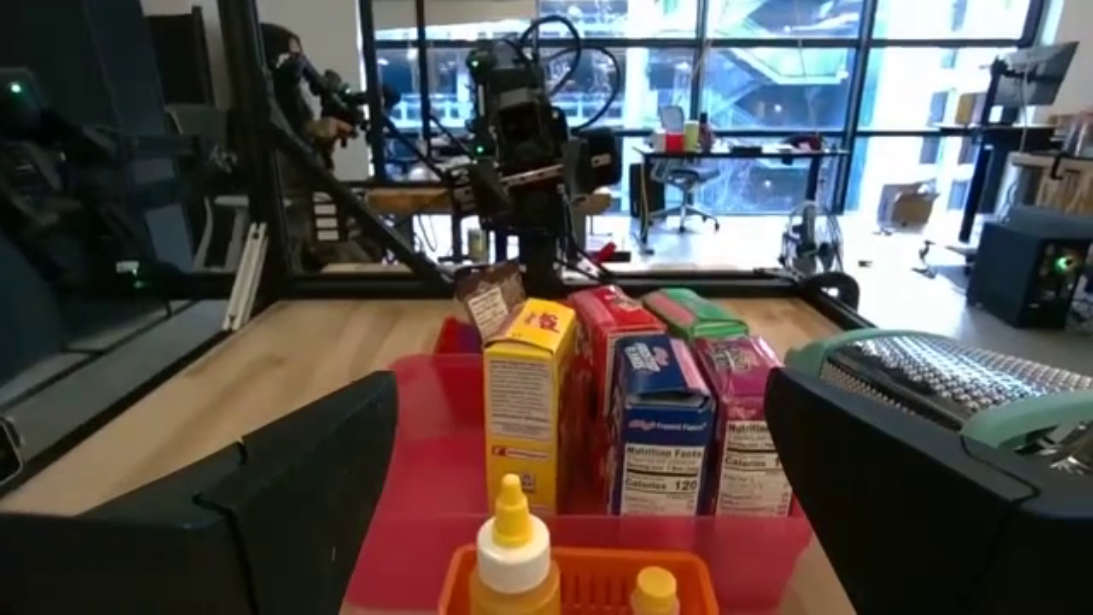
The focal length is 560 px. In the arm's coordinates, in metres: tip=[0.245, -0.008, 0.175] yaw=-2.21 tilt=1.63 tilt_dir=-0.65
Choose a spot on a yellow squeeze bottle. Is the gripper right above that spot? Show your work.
Yellow squeeze bottle: at (514, 578)
Going straight down, the gripper lands: below the image
Offset right in the image ≈ -0.023 m
Offset up in the image ≈ 0.056 m
Image right, in the arm's axes = (cos(yaw), sin(yaw)) = (cos(-2.21), sin(-2.21)) = (-0.597, -0.803)
Image up, in the arm's axes = (-sin(yaw), cos(yaw)) = (0.803, -0.597)
Move = offset right · image right + offset up · image up = -0.023 · (-0.597, -0.803) + 0.056 · (0.803, -0.597) = (0.059, -0.015) m
New position = tip + move = (0.245, -0.008) + (0.059, -0.015) = (0.304, -0.023) m
Length of the move = √(0.059² + (-0.015)²) = 0.061 m
Lined up (within 0.02 m)? 0.061 ≥ 0.02, so no
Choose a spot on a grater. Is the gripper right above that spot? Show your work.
Grater: at (1015, 402)
Going straight down, the gripper lands: below the image
Offset right in the image ≈ 0.206 m
Offset up in the image ≈ 0.129 m
Image right, in the arm's axes = (cos(yaw), sin(yaw)) = (cos(-2.21), sin(-2.21)) = (-0.597, -0.803)
Image up, in the arm's axes = (-sin(yaw), cos(yaw)) = (0.803, -0.597)
Move = offset right · image right + offset up · image up = 0.206 · (-0.597, -0.803) + 0.129 · (0.803, -0.597) = (-0.019, -0.242) m
New position = tip + move = (0.245, -0.008) + (-0.019, -0.242) = (0.226, -0.250) m
Length of the move = √((-0.019)² + (-0.242)²) = 0.243 m
Lined up (within 0.02 m)? 0.243 ≥ 0.02, so no
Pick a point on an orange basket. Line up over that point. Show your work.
Orange basket: at (602, 571)
Going straight down, the gripper lands: below the image
Offset right in the image ≈ 0.011 m
Offset up in the image ≈ 0.102 m
Image right, in the arm's axes = (cos(yaw), sin(yaw)) = (cos(-2.21), sin(-2.21)) = (-0.597, -0.803)
Image up, in the arm's axes = (-sin(yaw), cos(yaw)) = (0.803, -0.597)
Move = offset right · image right + offset up · image up = 0.011 · (-0.597, -0.803) + 0.102 · (0.803, -0.597) = (0.075, -0.070) m
New position = tip + move = (0.245, -0.008) + (0.075, -0.070) = (0.320, -0.078) m
Length of the move = √(0.075² + (-0.070)²) = 0.103 m
Lined up already (within 0.02 m)? 0.103 ≥ 0.02, so no
